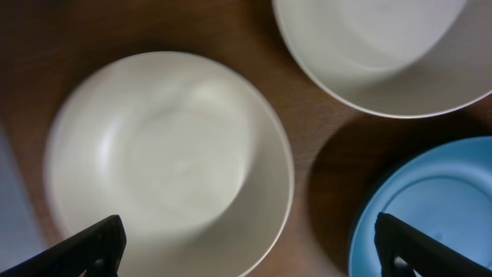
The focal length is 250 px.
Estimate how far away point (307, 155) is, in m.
0.24
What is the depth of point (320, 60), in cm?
22.9
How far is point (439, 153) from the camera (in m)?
0.21
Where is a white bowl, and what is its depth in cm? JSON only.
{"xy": [170, 157], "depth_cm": 24.4}
